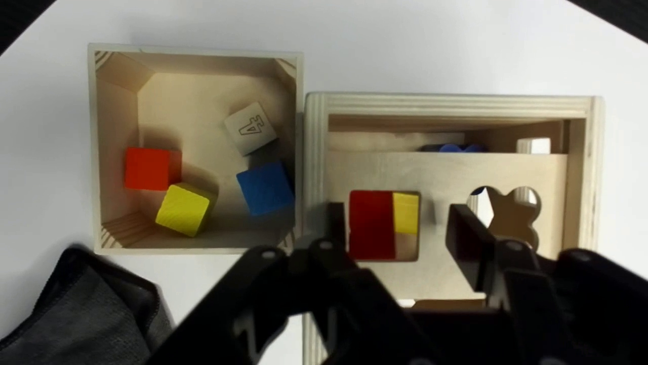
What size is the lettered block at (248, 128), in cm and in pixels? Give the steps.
True span ≈ 3.1 cm
Edge pixels: (239, 110), (259, 147)
Span in pixels = √((259 - 239)² + (147 - 110)²) = 42 px
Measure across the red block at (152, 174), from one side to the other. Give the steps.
True span ≈ 2.9 cm
Edge pixels: (152, 189), (154, 149)
Span in pixels = √((154 - 152)² + (189 - 149)²) = 40 px
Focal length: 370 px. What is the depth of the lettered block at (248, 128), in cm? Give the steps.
Distance = focal length · true span / span in pixels = 370 · 3.1 / 42 = 27.3 cm
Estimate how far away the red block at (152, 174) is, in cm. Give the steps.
Distance = focal length · true span / span in pixels = 370 · 2.9 / 40 = 26.8 cm
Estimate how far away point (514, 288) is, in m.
0.095
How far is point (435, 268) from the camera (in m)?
0.184
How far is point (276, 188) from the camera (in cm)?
26.9
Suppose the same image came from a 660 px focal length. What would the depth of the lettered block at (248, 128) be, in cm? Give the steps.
Distance = focal length · true span / span in pixels = 660 · 3.1 / 42 = 48.7 cm
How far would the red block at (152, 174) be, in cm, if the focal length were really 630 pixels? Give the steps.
Distance = focal length · true span / span in pixels = 630 · 2.9 / 40 = 45.7 cm
